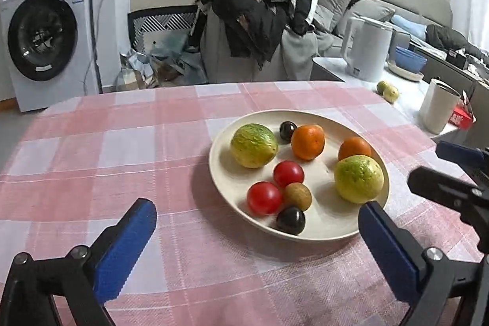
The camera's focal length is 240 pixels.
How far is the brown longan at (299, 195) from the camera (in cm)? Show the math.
Real span ≈ 2.9 cm
Edges: (284, 189), (312, 201)
Apparent span = √((312 − 284)² + (201 − 189)²) = 30 px
Distance from the camera = focal length × real span / apparent span = 240 × 2.9 / 30 = 23.2 cm
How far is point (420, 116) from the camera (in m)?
0.629
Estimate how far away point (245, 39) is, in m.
1.023
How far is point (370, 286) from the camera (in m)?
0.165
